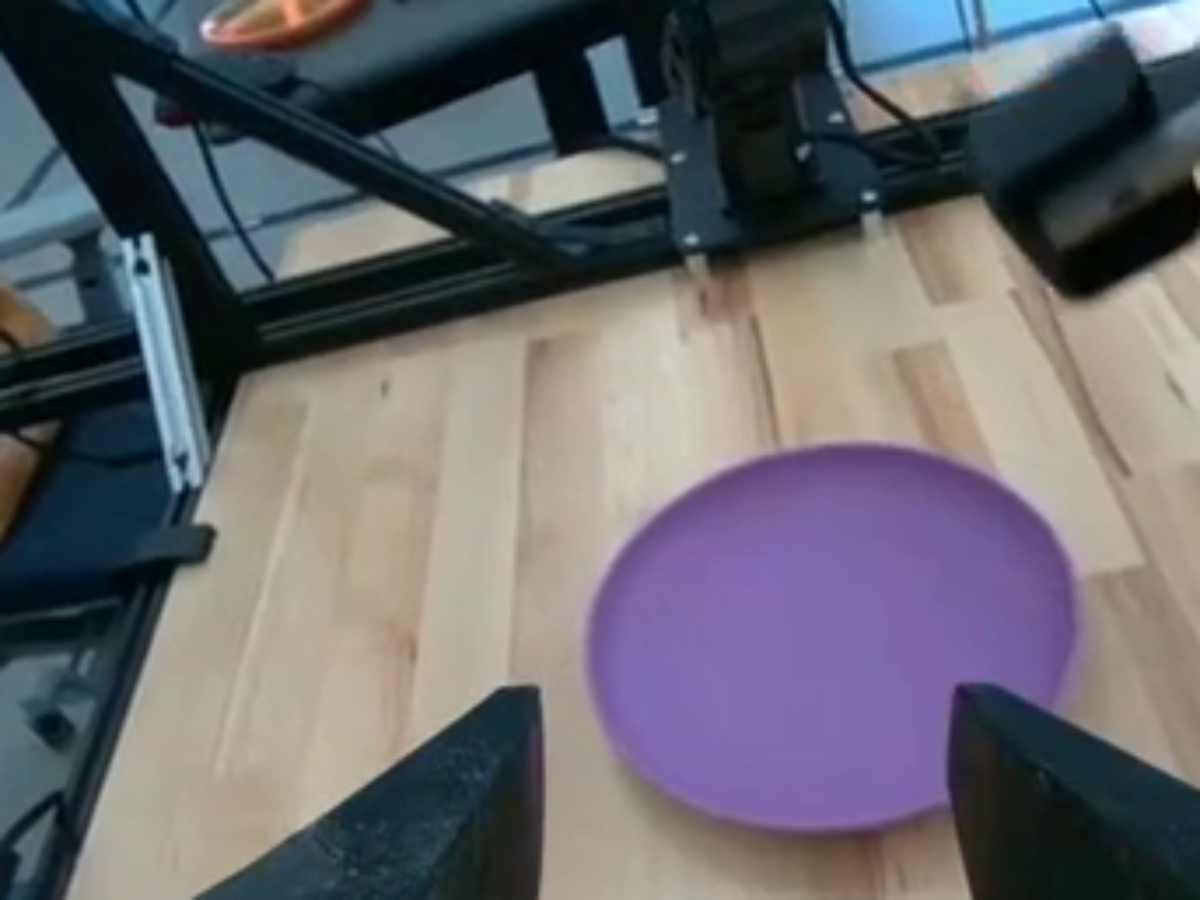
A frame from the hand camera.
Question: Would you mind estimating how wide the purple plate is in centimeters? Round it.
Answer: 20

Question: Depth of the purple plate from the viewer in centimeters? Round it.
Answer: 48

